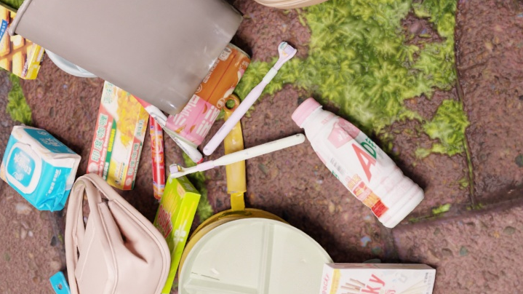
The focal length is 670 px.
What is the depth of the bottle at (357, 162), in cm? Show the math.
Edges: (300, 104), (409, 213)
Real span ≈ 20.4 cm
Apparent span = √((409 − 300)² + (213 − 104)²) = 154 px
Depth = focal length × real span / apparent span = 670 × 20.4 / 154 = 88.8 cm
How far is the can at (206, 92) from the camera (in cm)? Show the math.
Edges: (242, 50), (180, 136)
Real span ≈ 14.6 cm
Apparent span = √((242 − 180)² + (136 − 50)²) = 106 px
Depth = focal length × real span / apparent span = 670 × 14.6 / 106 = 92.3 cm
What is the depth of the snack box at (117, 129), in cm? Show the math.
Edges: (129, 93), (110, 184)
Real span ≈ 13.8 cm
Apparent span = √((129 − 110)² + (184 − 93)²) = 93 px
Depth = focal length × real span / apparent span = 670 × 13.8 / 93 = 99.4 cm
